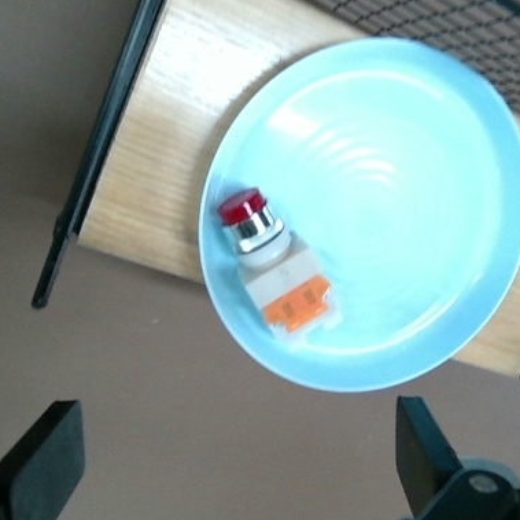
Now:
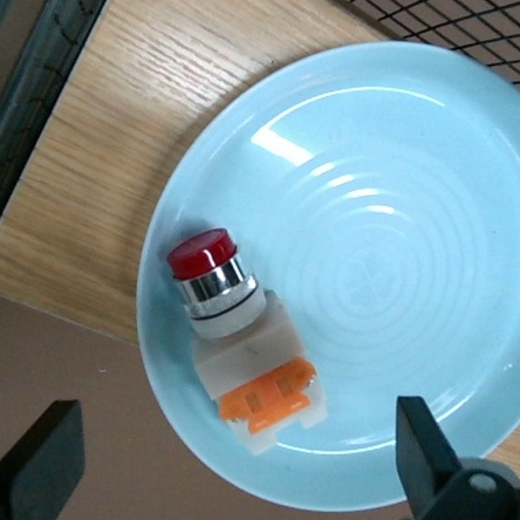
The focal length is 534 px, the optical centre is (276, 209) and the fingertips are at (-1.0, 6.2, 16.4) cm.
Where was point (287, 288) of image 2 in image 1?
[305, 229]
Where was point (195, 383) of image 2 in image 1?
[244, 302]
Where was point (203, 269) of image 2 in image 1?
[244, 217]
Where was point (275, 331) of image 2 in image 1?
[299, 257]
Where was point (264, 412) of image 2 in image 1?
[296, 316]
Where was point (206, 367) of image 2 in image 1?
[252, 286]
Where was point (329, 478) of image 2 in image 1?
[348, 371]
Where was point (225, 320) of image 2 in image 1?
[262, 252]
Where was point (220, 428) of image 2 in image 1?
[264, 336]
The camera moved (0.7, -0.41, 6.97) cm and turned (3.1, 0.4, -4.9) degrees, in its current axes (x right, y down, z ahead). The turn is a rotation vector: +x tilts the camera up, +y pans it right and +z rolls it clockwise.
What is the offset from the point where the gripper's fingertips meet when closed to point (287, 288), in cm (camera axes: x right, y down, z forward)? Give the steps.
In image 1: (305, 229)
Lens distortion: small
Corrected for the turn = (305, 229) rotated by (-3.1, -0.4, 4.9) degrees = (298, 260)
Parallax in y = 260 − 288 = -28 px
Pixels from centre = 260 − 209 = 51 px
Depth = (focal length × move down − pixels from centre × move ahead) ÷ parallax = (534 × (-0.41) − 51 × 6.97) ÷ (-28) = (-218.94 − 355.47) ÷ (-28) = -574.41 ÷ (-28) = 20.5 cm
Right of the camera = (x − centre x) × depth ÷ focal length = (287 − 276) × 20.5 ÷ 534 = 0.4 cm
Down from the camera = (y − centre y) × depth ÷ focal length = (288 − 209) × 20.5 ÷ 534 = 3.0 cm
Offset = (right, down, depth) − fingertips = (0.4, 3.0, 20.5) − (-1.0, 6.2, 16.4) = (1.4, -3.2, 4.1) cm
Would closing now pinch that exact spot? no
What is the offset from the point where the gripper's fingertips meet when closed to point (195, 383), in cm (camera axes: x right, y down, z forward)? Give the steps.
In image 1: (244, 302)
Lens distortion: small
Corrected for the turn = (244, 302) rotated by (-3.1, -0.4, 4.9) degrees = (231, 329)
Parallax in y = 329 − 383 = -54 px
Pixels from centre = 329 − 209 = 120 px
Depth = (focal length × move down − pixels from centre × move ahead) ÷ parallax = (534 × (-0.41) − 120 × 6.97) ÷ (-54) = (-218.94 − 836.4) ÷ (-54) = -1055.34 ÷ (-54) = 19.5 cm
Right of the camera = (x − centre x) × depth ÷ focal length = (195 − 276) × 19.5 ÷ 534 = -3.0 cm
Down from the camera = (y − centre y) × depth ÷ focal length = (383 − 209) × 19.5 ÷ 534 = 6.4 cm
Offset = (right, down, depth) − fingertips = (-3.0, 6.4, 19.5) − (-1.0, 6.2, 16.4) = (-2.0, 0.2, 3.1) cm
Would closing now pinch that exact spot? no
